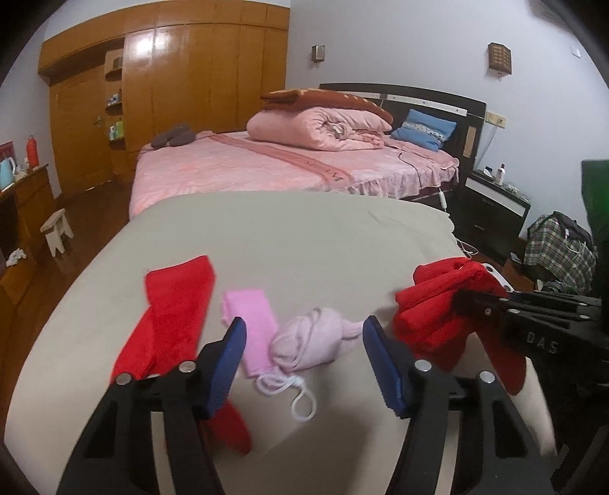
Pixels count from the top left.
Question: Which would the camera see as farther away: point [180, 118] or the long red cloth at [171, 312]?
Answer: Point [180, 118].

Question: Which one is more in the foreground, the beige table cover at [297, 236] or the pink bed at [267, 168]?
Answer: The beige table cover.

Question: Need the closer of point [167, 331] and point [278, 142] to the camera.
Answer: Point [167, 331].

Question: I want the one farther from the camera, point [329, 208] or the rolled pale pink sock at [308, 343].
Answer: Point [329, 208].

